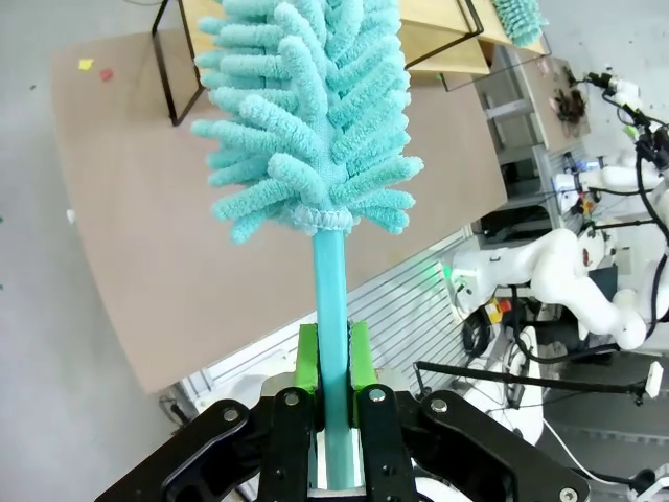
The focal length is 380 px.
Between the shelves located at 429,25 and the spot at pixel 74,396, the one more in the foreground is the shelves located at 429,25.
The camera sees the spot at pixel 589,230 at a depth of 2136 millimetres.
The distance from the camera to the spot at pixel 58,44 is 1087 millimetres.
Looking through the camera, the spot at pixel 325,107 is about 102 millimetres away.
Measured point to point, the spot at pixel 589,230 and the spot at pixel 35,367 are 3038 millimetres apart.
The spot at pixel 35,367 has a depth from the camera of 1027 millimetres.
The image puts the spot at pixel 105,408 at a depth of 1163 millimetres.
